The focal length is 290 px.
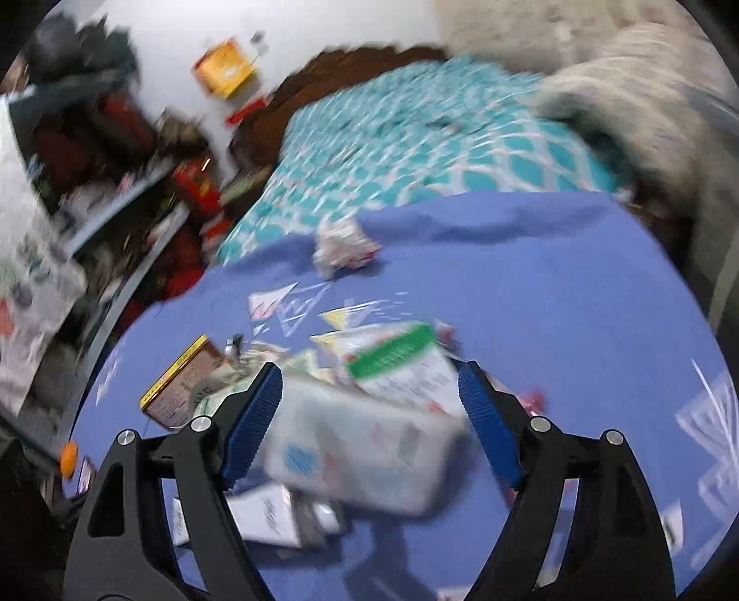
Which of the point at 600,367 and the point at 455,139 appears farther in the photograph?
the point at 455,139

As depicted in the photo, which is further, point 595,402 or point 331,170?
point 331,170

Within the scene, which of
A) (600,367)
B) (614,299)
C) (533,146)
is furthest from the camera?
(533,146)

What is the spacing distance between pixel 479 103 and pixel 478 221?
0.802m

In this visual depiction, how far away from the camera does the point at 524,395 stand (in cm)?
17.2

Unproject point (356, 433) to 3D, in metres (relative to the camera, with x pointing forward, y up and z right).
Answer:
(0.129, -0.068, -0.007)

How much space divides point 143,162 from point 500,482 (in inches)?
83.98

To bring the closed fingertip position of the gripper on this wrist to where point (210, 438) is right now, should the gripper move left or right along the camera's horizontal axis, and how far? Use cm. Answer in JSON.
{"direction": "left", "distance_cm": 4.6}

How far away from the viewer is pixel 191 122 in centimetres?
148.1

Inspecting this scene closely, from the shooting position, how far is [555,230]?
27.3 centimetres

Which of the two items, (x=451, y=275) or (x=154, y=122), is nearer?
(x=451, y=275)

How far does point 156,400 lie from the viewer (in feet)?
0.735

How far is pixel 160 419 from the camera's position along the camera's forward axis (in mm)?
228

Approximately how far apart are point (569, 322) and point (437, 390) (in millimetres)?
130

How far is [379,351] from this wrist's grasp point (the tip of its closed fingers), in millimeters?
78

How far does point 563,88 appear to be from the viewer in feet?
1.041

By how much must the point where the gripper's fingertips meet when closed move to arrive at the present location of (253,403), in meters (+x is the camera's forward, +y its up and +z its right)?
(-0.047, 0.002, -0.039)

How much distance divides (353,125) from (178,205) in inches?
51.18

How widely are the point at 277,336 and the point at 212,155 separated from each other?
2.142 m

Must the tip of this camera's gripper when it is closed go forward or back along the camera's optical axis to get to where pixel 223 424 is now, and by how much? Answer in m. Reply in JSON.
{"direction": "back", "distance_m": 0.060}

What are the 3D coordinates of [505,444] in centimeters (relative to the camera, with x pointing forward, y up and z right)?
(6.7, -4.3, 3.9)

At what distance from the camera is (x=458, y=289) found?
0.277 m

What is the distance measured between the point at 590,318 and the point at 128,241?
1.881 metres

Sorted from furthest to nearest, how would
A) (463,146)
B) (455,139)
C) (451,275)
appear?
(455,139)
(463,146)
(451,275)

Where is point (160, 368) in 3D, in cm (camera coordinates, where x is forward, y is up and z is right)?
(36.8, -12.0, -35.1)

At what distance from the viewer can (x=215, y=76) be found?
1.343 m

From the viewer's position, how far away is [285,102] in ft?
5.292
